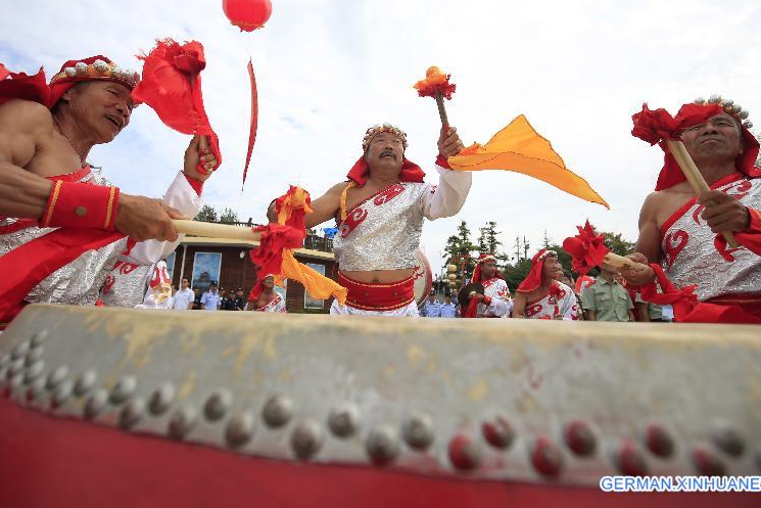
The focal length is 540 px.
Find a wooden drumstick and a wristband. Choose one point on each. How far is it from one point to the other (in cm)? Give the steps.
Wooden drumstick: at (695, 178), depth ~ 118.2 cm
Wristband: at (81, 205), depth ~ 92.6 cm
Difference in the image plane ~ 120.2 cm
Depth difference = 118.2 - 92.6 = 25.6 cm
Total distance = sqrt(difference in the image plane**2 + depth difference**2) = sqrt(120.2**2 + 25.6**2) = 122.9 cm
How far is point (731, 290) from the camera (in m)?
1.41
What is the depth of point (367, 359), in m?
0.50
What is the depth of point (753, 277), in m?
1.38
